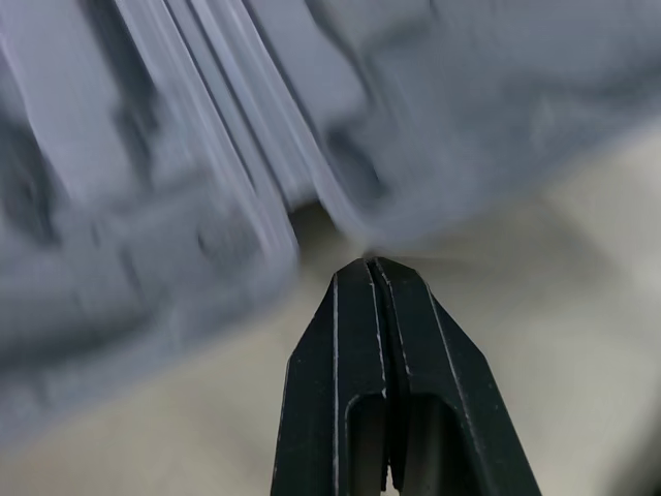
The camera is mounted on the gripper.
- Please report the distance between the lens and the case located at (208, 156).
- The case located at (208, 156) sits about 92 millimetres away.
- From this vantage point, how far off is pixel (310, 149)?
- Roughly 91 millimetres from the viewpoint.
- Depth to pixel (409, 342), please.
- It's 63 millimetres away.
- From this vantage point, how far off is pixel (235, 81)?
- I'd estimate 91 millimetres.
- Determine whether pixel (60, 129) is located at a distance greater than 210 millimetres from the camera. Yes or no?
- No.
